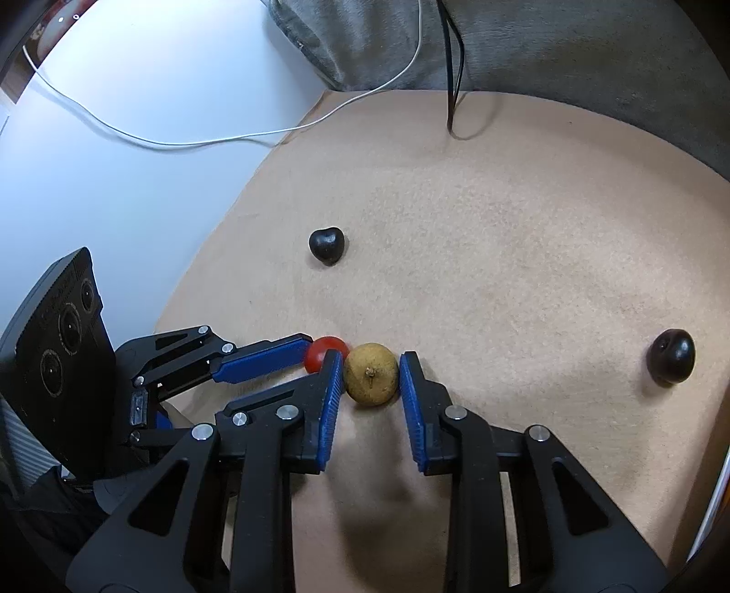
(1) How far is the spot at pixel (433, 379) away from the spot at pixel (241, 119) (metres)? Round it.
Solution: About 0.35 m apart.
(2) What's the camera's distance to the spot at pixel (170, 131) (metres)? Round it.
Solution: It's 0.23 m away.
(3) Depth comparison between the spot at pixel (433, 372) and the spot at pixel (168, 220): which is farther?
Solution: Probably the spot at pixel (168, 220).
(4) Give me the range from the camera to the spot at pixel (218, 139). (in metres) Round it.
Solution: Looks like 0.27 m.
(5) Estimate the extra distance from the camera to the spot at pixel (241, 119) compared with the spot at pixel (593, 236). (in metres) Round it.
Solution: Close to 0.18 m.
